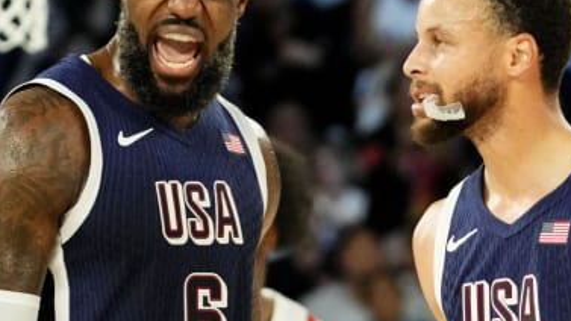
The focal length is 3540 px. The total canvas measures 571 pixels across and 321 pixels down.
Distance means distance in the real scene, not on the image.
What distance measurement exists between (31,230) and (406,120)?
14175 millimetres

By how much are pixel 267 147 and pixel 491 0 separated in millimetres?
751

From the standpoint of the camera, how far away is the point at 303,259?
19473 mm

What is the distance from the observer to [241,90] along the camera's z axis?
22467 mm

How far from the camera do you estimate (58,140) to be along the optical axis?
26.7ft

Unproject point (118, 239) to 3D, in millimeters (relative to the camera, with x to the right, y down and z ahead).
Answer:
(-386, 185, 8216)

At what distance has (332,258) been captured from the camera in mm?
19688

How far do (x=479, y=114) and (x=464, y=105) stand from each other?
2.2 inches

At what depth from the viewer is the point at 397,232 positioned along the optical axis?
810 inches

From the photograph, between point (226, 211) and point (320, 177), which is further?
point (320, 177)

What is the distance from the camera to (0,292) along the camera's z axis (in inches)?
309

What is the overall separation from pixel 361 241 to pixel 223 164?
10186mm

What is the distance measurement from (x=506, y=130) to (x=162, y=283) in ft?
4.00

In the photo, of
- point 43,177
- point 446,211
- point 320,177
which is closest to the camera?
point 43,177

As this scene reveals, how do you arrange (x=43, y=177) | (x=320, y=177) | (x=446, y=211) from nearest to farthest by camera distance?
(x=43, y=177) → (x=446, y=211) → (x=320, y=177)

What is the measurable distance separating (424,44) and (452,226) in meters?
0.49

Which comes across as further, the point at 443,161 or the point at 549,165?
the point at 443,161

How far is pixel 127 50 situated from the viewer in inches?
337

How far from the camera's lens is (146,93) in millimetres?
8542

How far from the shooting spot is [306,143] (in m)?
21.6

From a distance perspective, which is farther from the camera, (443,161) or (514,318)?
(443,161)

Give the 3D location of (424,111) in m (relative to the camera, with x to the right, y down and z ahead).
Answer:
(0.36, -0.13, 9.12)

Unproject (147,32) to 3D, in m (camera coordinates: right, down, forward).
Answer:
(-0.33, -0.31, 8.53)
